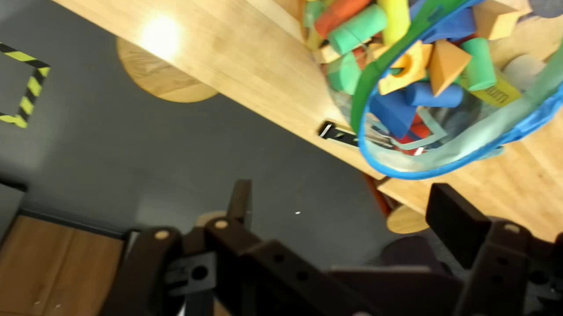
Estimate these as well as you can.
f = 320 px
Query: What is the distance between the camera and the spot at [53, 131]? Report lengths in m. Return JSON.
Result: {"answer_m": 1.806}
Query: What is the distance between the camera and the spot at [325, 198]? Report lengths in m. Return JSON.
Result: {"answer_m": 2.636}
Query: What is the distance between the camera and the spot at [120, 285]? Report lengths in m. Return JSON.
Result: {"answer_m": 0.084}
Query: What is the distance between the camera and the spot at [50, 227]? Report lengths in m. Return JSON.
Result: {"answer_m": 2.164}
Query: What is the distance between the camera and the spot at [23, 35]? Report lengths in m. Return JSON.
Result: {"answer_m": 1.450}
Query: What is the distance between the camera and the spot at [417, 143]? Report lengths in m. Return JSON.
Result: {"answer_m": 0.538}
